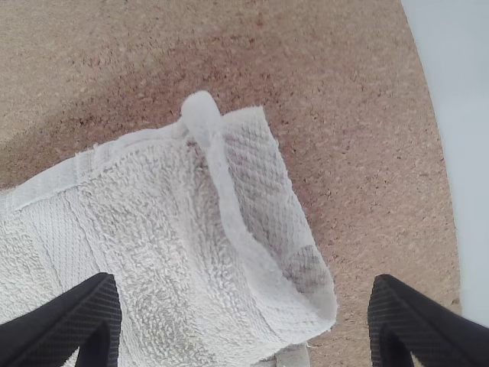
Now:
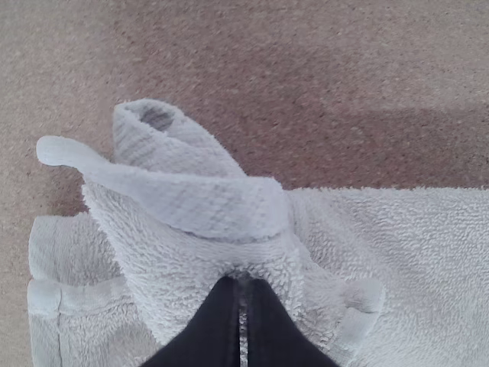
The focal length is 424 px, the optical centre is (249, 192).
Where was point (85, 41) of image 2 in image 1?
out of view
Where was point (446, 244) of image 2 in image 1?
out of view
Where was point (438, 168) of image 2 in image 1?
[24, 149]
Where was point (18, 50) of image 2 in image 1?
out of view
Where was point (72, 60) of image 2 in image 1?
out of view
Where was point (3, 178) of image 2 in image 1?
out of view
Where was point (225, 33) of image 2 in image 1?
out of view
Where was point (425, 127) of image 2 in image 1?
[7, 113]
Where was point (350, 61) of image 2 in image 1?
out of view
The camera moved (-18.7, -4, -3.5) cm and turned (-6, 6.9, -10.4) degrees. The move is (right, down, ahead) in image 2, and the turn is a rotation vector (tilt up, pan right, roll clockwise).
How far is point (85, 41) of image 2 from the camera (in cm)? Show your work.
Same point in image 1: out of view, so can't triangulate
Depth ≈ 15.1 cm
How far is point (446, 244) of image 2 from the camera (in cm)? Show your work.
Same point in image 1: out of view, so can't triangulate
Depth ≈ 14.2 cm
